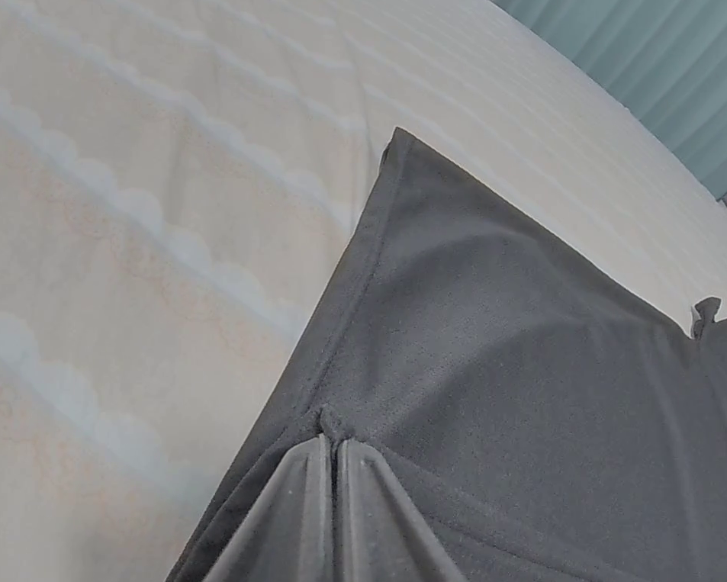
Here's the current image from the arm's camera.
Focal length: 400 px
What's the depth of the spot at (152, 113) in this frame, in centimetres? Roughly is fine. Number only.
19
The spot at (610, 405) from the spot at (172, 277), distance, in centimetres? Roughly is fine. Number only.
27
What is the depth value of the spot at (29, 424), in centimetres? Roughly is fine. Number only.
10
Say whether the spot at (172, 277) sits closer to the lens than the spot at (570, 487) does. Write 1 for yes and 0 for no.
1
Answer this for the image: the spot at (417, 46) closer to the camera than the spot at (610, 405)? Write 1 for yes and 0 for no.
0
